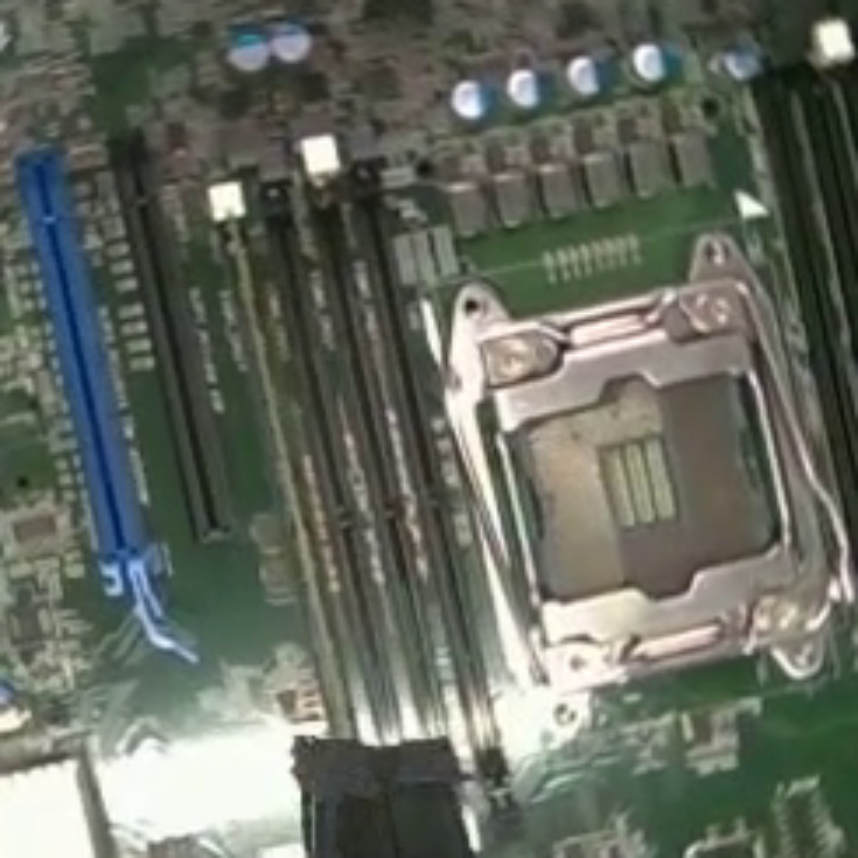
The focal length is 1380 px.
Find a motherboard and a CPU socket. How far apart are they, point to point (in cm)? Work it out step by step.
Motherboard: pixel (155, 362), depth ≈ 30.3 cm
CPU socket: pixel (632, 432), depth ≈ 31.1 cm
Difference across the image ≈ 10.8 cm
Depth difference = 31.1 - 30.3 = 0.8 cm
Straight-line distance = √(difference across the image² + depth difference²) = √(10.8² + 0.8²) = 10.8 cm
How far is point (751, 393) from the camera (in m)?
0.310
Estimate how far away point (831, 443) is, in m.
0.314
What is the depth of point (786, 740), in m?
0.315
